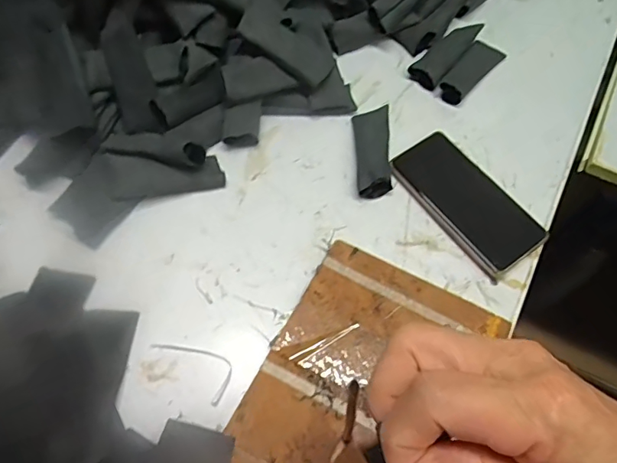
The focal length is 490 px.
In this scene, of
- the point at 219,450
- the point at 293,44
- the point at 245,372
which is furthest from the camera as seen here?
the point at 293,44

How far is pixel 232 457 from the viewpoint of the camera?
1.235 feet

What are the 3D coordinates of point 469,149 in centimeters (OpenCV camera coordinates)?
(17.5, -8.9, 52.2)

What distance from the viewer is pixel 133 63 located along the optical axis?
1.657 ft

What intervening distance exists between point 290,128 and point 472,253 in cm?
23.4

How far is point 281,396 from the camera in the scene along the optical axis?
399 millimetres

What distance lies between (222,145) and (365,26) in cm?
22.4

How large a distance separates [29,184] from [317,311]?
315 mm

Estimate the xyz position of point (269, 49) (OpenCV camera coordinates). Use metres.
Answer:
(-0.039, -0.185, 0.504)

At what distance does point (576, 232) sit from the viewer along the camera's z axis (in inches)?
32.26

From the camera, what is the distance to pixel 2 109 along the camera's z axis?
511mm

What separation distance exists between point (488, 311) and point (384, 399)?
295 millimetres

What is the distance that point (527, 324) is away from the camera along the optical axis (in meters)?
1.042

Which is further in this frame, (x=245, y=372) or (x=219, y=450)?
(x=245, y=372)

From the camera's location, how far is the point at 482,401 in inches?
5.72

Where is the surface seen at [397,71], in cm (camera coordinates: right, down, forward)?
(10.7, -18.9, 57.7)

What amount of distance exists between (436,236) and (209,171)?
0.236 metres

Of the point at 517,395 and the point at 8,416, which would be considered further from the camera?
the point at 8,416

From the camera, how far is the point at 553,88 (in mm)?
554

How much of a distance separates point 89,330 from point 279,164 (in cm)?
23.9

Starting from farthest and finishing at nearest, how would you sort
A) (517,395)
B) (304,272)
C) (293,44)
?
(293,44) > (304,272) > (517,395)

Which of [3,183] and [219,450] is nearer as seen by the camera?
[219,450]

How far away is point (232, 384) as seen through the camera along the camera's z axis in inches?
16.34
